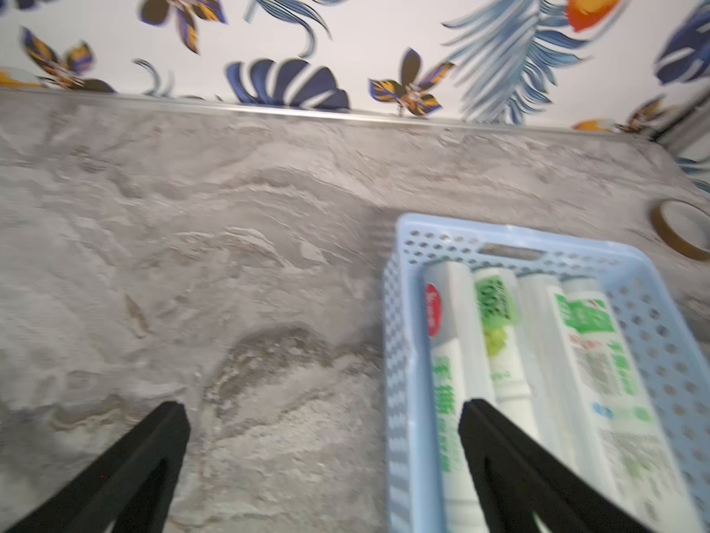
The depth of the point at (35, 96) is 37 centimetres.
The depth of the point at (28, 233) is 28 centimetres.
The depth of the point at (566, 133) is 57 centimetres.
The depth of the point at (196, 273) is 30 centimetres.
